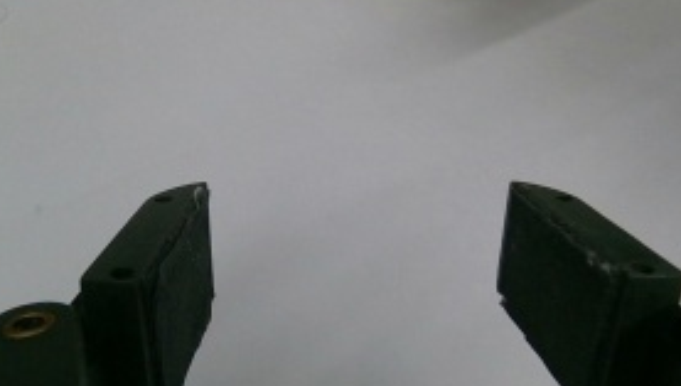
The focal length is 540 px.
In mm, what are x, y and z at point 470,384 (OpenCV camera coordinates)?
(41, 60, 165)

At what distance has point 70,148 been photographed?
7.58 inches

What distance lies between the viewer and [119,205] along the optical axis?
0.182m

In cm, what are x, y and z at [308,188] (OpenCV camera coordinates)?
(-1.2, -0.2, 20.0)

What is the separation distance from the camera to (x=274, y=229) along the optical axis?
18.6 centimetres

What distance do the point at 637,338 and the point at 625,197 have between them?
16.9 cm

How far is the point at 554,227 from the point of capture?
0.292 feet

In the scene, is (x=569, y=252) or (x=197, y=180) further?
(x=197, y=180)

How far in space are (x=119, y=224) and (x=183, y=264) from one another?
4.00 inches

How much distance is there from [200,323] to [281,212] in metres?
0.097

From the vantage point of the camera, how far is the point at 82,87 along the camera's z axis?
211mm

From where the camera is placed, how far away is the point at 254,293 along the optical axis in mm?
171

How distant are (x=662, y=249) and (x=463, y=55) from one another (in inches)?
4.86

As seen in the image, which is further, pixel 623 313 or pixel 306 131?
pixel 306 131

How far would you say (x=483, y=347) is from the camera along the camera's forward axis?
6.81 inches

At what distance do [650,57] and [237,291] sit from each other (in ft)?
0.833

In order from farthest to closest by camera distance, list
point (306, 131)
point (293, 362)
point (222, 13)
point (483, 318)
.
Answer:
point (222, 13) → point (306, 131) → point (483, 318) → point (293, 362)

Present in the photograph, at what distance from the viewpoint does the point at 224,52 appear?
0.237 metres

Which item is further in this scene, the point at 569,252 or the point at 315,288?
the point at 315,288

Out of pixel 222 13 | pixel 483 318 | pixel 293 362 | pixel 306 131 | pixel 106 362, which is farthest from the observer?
pixel 222 13

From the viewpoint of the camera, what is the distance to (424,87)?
0.246 meters

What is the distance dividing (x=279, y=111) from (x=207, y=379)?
0.113 metres

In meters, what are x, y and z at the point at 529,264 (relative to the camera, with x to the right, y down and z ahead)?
(0.034, 0.013, 0.096)
